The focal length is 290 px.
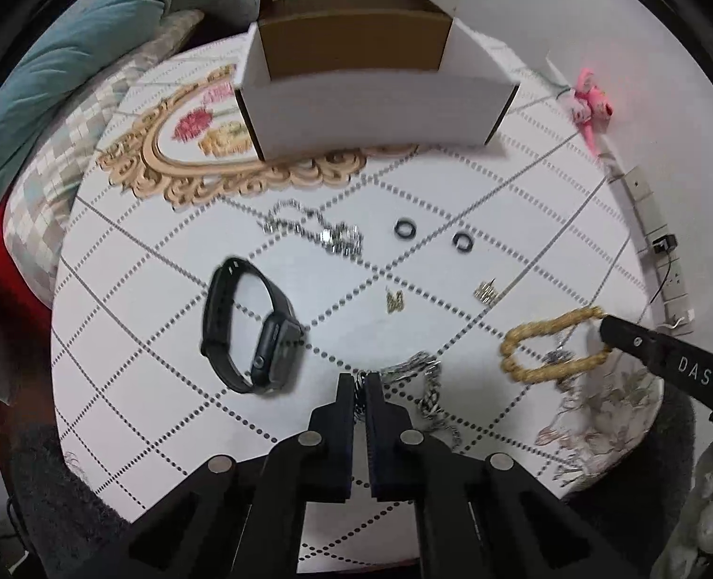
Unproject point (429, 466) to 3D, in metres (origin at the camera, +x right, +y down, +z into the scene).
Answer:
(0.020, 0.048, 0.066)

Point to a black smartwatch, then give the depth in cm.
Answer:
[247, 331], 15.8 cm

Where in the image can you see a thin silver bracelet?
[314,227]

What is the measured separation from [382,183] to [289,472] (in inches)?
6.96

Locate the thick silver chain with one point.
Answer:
[427,390]

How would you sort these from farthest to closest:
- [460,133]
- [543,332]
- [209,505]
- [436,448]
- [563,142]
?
[563,142] > [460,133] > [543,332] > [436,448] > [209,505]

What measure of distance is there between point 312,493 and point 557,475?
0.184 m

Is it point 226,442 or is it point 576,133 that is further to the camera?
point 576,133

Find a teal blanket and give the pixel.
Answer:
[61,88]

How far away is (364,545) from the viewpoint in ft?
0.407

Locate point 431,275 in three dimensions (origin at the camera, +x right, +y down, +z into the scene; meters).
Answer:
(0.046, -0.009, 0.171)

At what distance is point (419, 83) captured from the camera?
139 mm

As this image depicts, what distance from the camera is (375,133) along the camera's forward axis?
7.16 inches

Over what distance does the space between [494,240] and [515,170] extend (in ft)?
0.254

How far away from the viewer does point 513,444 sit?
0.143 meters

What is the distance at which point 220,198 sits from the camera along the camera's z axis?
7.19 inches

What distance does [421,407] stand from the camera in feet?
0.480

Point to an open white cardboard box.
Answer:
(373,107)

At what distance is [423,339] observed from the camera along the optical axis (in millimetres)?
160

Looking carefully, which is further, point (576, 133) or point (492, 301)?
point (576, 133)

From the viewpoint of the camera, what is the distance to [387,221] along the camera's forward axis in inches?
7.07

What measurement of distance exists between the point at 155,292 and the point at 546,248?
28.0cm
